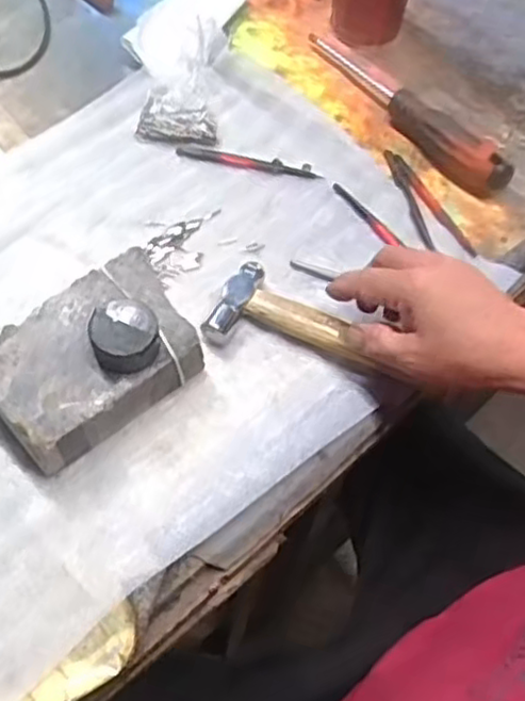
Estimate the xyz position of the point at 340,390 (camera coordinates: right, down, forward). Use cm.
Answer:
(4.8, 2.6, 45.8)

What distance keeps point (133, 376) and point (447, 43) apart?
413 mm

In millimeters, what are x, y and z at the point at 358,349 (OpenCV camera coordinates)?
(56, 0, 434)

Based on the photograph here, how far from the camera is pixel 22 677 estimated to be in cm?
36.8

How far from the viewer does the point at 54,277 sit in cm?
49.9

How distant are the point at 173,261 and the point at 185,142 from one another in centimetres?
10.6

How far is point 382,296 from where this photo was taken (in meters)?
0.416

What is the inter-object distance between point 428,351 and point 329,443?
3.23 inches

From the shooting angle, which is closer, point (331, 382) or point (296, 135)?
point (331, 382)

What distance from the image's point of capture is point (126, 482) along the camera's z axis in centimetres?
42.1

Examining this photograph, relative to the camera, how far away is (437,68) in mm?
622

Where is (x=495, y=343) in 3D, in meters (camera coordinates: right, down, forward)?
(0.122, -0.003, 0.388)

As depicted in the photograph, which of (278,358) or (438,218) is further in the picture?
(438,218)

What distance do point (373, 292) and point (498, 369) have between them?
0.081 metres

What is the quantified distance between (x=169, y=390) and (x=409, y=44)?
365 mm

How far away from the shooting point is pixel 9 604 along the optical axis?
387 mm

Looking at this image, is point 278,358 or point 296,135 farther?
point 296,135

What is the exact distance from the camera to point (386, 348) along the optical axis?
41.8cm

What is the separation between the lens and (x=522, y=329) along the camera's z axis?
1.278 feet

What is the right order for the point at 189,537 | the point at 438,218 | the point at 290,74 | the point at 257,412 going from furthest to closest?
the point at 290,74 → the point at 438,218 → the point at 257,412 → the point at 189,537

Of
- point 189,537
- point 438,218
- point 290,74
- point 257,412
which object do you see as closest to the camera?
point 189,537

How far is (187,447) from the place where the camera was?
0.431 metres

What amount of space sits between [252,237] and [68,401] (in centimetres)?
18.4
